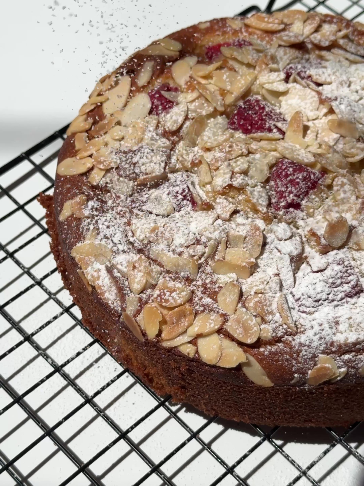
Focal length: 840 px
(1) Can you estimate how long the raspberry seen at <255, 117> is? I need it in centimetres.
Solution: 2.2 cm
